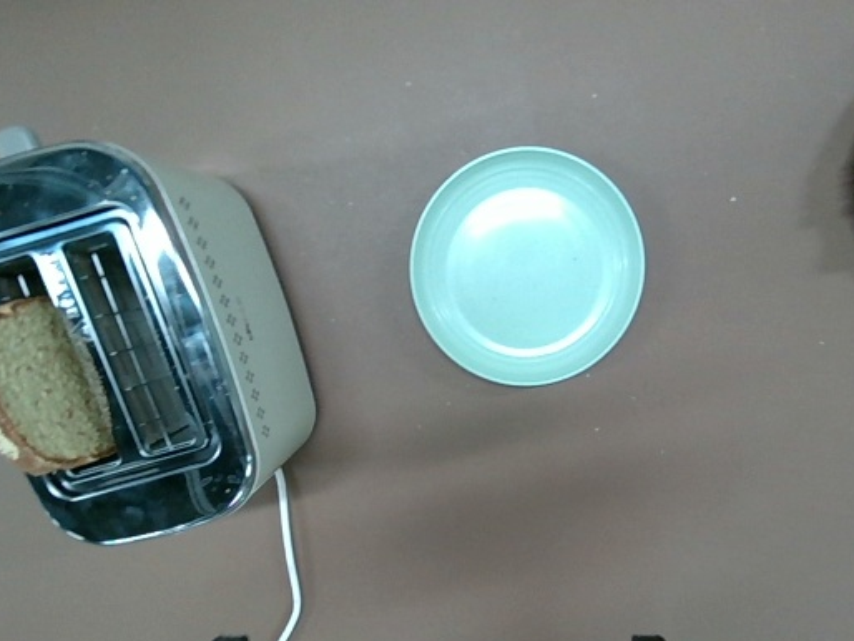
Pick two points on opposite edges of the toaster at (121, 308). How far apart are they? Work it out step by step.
True size: about 24.6 cm
Edges: (50, 147), (214, 517)
Size in the image = sqrt((214 - 50)^2 + (517 - 147)^2) = 405 px
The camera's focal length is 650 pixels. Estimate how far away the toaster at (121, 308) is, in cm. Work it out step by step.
Distance = focal length * true size / size in the image = 650 * 24.6 / 405 = 39.5 cm
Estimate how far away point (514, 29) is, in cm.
53.0
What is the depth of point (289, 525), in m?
0.619
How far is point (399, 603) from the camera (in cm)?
64.0
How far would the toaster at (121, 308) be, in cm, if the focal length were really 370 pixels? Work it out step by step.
Distance = focal length * true size / size in the image = 370 * 24.6 / 405 = 22.5 cm
